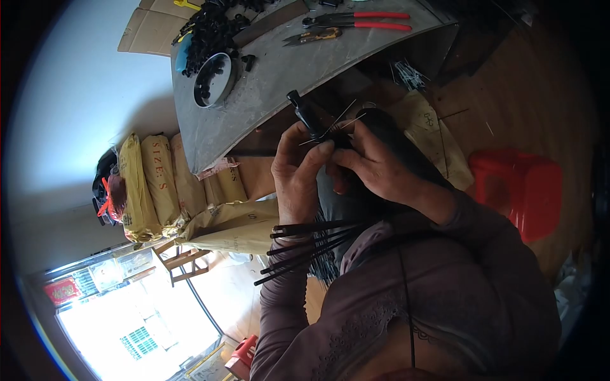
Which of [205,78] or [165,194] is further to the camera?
[165,194]

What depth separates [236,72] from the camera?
0.37 meters

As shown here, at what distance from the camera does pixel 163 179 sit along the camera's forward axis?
0.93 m

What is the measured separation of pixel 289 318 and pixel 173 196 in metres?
1.04

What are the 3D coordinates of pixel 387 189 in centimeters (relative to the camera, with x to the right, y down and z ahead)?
(9.3, 0.1, 21.6)

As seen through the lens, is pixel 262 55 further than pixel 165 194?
No

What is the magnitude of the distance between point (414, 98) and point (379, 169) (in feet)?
3.12

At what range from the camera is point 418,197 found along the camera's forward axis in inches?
8.37

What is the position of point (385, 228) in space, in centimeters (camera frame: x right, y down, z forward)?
(15.7, 8.0, 37.0)

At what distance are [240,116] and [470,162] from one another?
1105mm

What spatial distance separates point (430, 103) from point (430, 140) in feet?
0.70

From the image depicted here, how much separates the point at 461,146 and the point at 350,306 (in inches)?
41.90

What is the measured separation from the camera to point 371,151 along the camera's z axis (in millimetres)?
221

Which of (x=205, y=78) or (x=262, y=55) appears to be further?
(x=205, y=78)

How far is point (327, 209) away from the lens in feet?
1.67

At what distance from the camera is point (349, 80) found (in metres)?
0.99

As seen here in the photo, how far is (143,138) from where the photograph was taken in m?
1.04

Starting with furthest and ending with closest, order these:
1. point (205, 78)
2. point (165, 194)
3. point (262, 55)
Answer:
point (165, 194), point (205, 78), point (262, 55)

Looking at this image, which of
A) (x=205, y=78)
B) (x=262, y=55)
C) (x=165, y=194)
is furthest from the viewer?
(x=165, y=194)

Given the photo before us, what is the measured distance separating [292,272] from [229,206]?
0.93 meters

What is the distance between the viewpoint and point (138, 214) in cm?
76.7

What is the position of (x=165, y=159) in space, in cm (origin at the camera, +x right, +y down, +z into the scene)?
(-91.3, -19.0, 99.6)

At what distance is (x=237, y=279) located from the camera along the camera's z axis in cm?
181.1
